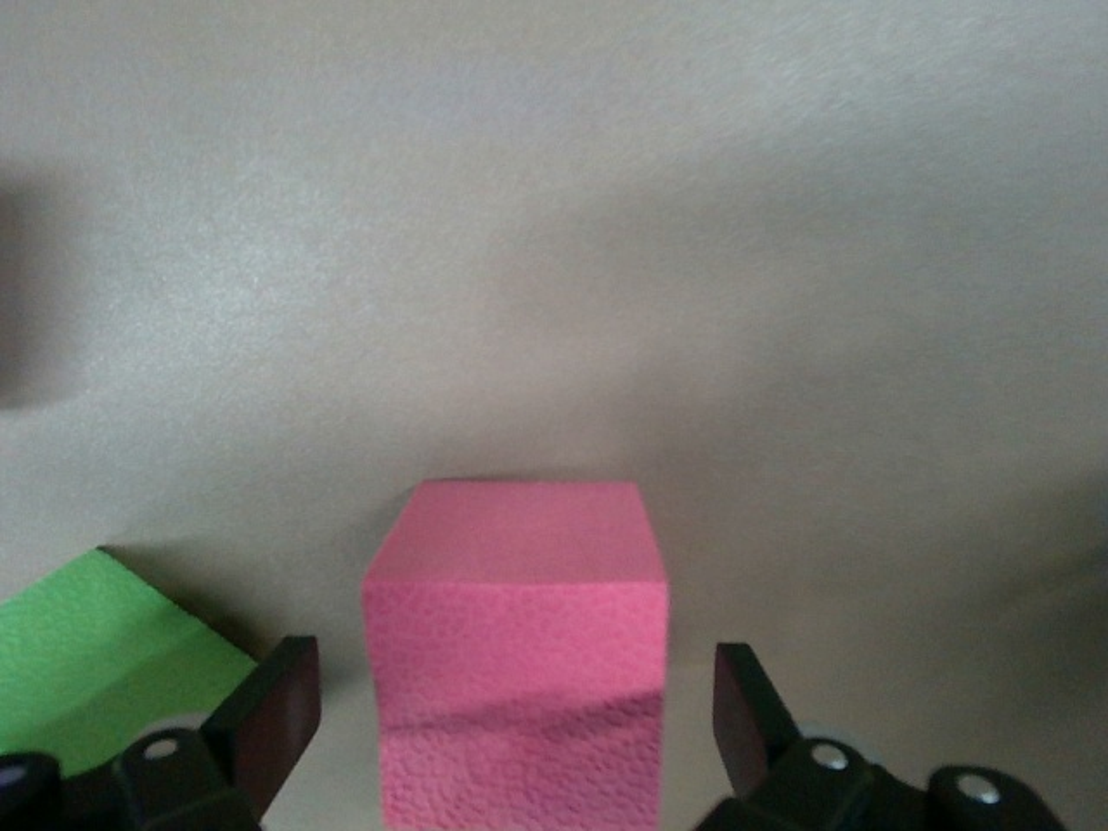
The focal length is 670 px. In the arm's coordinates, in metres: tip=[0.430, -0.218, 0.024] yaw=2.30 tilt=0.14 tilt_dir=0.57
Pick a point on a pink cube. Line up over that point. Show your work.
Pink cube: at (518, 667)
Spot straight below the gripper: (517, 676)
Offset right in the picture ≈ 0.004 m
Offset up in the picture ≈ 0.021 m
Picture right, in the arm's axes = (cos(yaw), sin(yaw)) = (cos(2.30), sin(2.30)) = (-0.666, 0.746)
Picture up, in the arm's axes = (-sin(yaw), cos(yaw)) = (-0.746, -0.666)
Move = offset right * picture right + offset up * picture up = 0.004 * (-0.666, 0.746) + 0.021 * (-0.746, -0.666) = (-0.018, -0.011) m
New position = tip + move = (0.430, -0.218) + (-0.018, -0.011) = (0.412, -0.229) m
Distance to move = sqrt((-0.018)^2 + (-0.011)^2) = 0.021 m
Lined up to begin with (within 0.02 m)? 0.021 >= 0.02, so no
